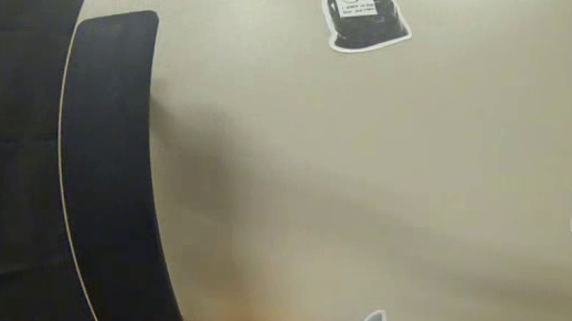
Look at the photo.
1. How far apart, point to point, are the cabinet door seen at (x=390, y=194) and the spot at (x=310, y=191)?
It's about 3.9 centimetres.
2. How far is the spot at (x=347, y=312) to the spot at (x=169, y=46)?
Around 16.5 centimetres.
3. Looking at this photo, what's the depth of the cabinet door seen at (x=390, y=194)?
Roughly 16.1 centimetres from the viewpoint.
4. Tell me if the spot at (x=196, y=63) is nearer to the camera than 40 centimetres.
yes
5. Range to the spot at (x=347, y=312)?
15.2 centimetres.
6. How far is the spot at (x=425, y=277) from me, looking through this camera?
Its depth is about 15.8 centimetres.
7. I want to know how far the spot at (x=310, y=191) is from the camera.
That's 15.7 centimetres.
8. please estimate depth for the spot at (x=169, y=46)
Depth: 15.5 centimetres.
